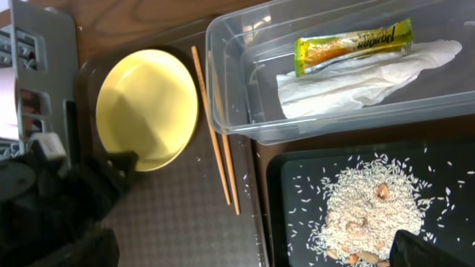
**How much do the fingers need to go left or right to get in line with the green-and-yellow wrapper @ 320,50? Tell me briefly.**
Just about 81 millimeters right.

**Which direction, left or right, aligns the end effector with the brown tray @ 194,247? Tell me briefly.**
Should be left.

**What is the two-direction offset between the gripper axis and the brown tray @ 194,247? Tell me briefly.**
Move the gripper 85 millimeters left and 225 millimeters down.

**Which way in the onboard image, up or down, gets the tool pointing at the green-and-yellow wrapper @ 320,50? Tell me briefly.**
Up, as the camera sees it.

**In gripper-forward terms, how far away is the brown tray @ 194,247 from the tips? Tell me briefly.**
About 238 millimeters, forward only.

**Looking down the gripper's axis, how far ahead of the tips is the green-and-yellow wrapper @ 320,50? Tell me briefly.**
Close to 280 millimeters.

